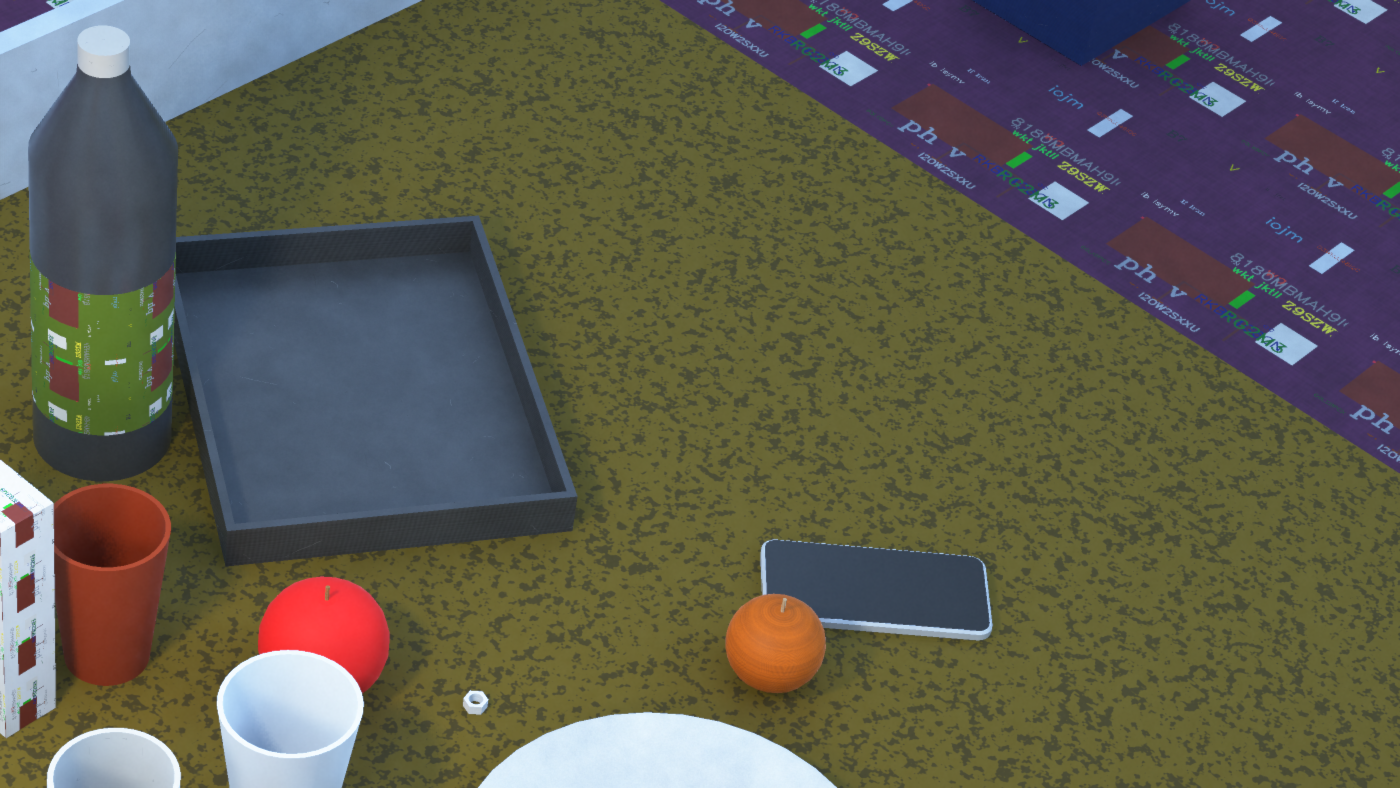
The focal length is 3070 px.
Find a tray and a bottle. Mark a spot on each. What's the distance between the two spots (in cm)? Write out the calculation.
Tray: pixel (362, 391), depth ≈ 204.5 cm
Bottle: pixel (102, 269), depth ≈ 183.9 cm
Gap across the image ≈ 15.2 cm
Depth gap = 204.5 − 183.9 = 20.6 cm
Straight-line distance = √(gap across the image² + depth gap²) = √(15.2² + 20.6²) = 25.6 cm
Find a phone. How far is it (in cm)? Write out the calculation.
Position in the image: (882, 588)
Opposite edges: (761, 580), (988, 599)
Apparent size = √((988 − 761)² + (599 − 580)²) = 228 px
Physical size ≈ 14.7 cm
Distance = focal length × physical size / apparent size = 3070 × 14.7 / 228 = 197.9 cm
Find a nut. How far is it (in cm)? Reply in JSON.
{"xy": [475, 707], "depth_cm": 184.3}
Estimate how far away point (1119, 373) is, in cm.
216.7
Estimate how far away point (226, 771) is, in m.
1.789
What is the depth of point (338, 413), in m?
2.026
